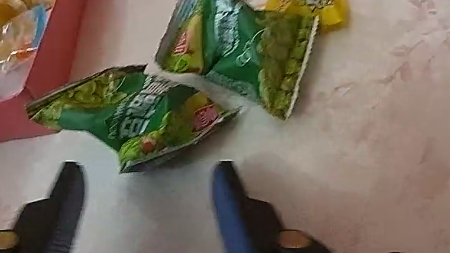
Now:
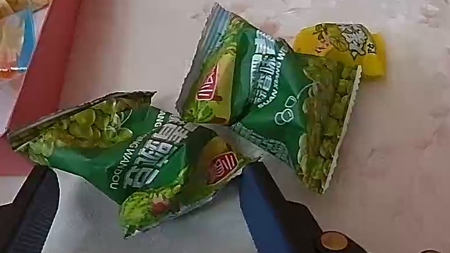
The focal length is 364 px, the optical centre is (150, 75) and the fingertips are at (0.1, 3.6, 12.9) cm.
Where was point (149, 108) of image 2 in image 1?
[140, 75]
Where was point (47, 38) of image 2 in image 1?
[54, 24]
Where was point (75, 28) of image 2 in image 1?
[82, 18]
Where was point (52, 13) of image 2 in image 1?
[57, 5]
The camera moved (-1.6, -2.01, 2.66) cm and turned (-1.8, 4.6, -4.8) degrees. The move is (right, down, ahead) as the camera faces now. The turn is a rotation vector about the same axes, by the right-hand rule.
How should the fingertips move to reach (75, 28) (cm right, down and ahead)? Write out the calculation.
Match in image 1: (82, 18)
Lens distortion: small
With the camera's turn undone = (82, 18) rotated by (1.8, -4.6, 4.8) degrees = (56, -2)
Parallax in y = -2 − 28 = -30 px
Pixels from centre = -2 − 75 = -77 px
Depth = (focal length × move down − pixels from centre × move ahead) / parallax = (364 × (-2.01) − (-77) × 2.66) / (-30) = (-731.64 − (-204.82)) / (-30) = -526.82 / (-30) = 17.6 cm
Right of the camera = (x − centre x) × depth / focal length = (75 − 150) × 17.6 / 364 = -3.6 cm
Down from the camera = (y − centre y) × depth / focal length = (28 − 75) × 17.6 / 364 = -2.3 cm
Offset = (right, down, depth) − fingertips = (-3.6, -2.3, 17.6) − (0.1, 3.6, 12.9) = (-3.7, -5.9, 4.7) cm
Between the fingers? no
